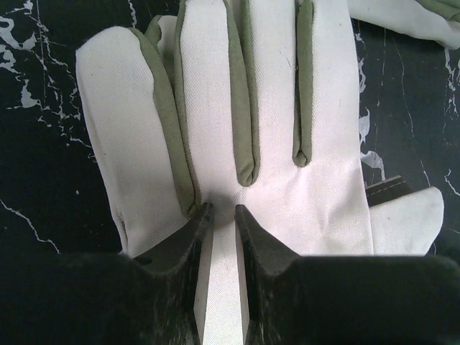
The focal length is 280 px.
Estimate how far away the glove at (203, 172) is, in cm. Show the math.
Real size ≈ 13.4 cm
Endpoints: (114, 216), (358, 96)
Size in pixels = √((358 - 114)² + (216 - 96)²) = 272 px
Distance from the camera = focal length · real size / size in pixels = 280 · 13.4 / 272 = 13.8 cm
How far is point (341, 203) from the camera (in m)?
0.163
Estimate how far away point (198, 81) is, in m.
0.116
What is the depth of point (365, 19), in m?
0.181
